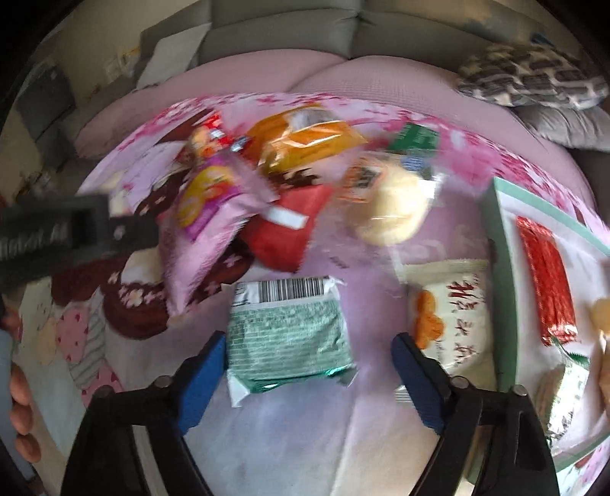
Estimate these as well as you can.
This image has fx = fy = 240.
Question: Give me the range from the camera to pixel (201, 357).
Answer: ~0.084 metres

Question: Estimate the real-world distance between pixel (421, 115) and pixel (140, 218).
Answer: ~0.347 metres

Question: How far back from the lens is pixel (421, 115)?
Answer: ~0.251 metres

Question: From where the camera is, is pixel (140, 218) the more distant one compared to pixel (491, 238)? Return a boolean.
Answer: False

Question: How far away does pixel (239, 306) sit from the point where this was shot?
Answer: ~0.111 metres

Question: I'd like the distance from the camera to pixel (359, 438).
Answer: ~0.099 metres

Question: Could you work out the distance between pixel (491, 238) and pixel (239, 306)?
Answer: ~0.184 metres

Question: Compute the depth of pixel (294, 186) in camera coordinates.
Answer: ~0.186 metres

